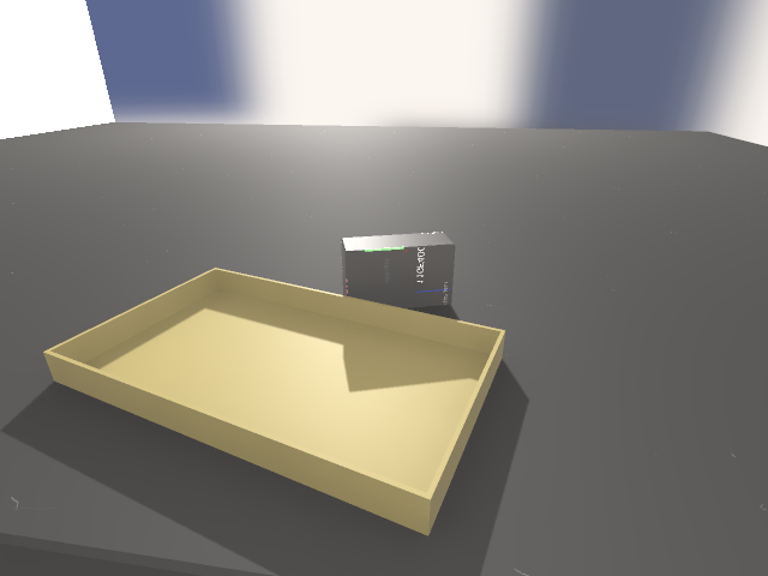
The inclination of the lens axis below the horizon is 26°.
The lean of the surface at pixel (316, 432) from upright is 90°.
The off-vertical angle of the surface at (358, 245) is 89°.
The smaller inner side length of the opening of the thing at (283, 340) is 10 cm.
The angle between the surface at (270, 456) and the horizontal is 90°.
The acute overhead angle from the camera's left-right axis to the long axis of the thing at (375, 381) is 25°.
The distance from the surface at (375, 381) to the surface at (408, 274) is 8 cm.
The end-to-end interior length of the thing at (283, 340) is 18 cm.
